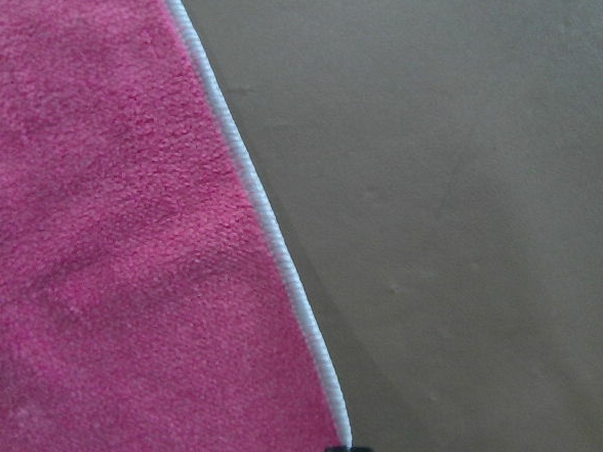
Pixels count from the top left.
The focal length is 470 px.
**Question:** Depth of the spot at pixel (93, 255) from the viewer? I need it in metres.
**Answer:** 0.18m

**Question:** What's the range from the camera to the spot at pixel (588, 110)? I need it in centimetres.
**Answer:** 17cm

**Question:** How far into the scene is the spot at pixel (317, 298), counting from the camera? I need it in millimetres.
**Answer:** 175mm

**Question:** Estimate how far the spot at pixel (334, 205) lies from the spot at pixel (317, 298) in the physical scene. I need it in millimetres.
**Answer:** 35mm

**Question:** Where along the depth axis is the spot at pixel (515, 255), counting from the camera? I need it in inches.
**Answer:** 7in

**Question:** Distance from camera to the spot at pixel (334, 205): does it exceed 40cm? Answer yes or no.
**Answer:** no

